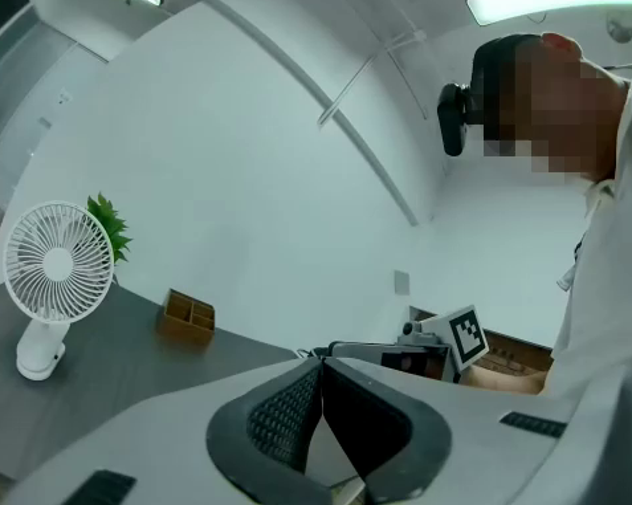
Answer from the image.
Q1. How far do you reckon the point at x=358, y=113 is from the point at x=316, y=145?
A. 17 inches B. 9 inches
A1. A

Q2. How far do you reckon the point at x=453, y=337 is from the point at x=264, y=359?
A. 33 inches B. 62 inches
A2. A

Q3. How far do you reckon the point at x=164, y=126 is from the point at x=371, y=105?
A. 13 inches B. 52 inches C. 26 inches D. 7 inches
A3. B

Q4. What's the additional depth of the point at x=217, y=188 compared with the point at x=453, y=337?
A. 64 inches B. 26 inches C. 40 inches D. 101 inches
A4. B

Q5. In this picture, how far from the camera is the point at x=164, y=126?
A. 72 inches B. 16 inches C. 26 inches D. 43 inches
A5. C

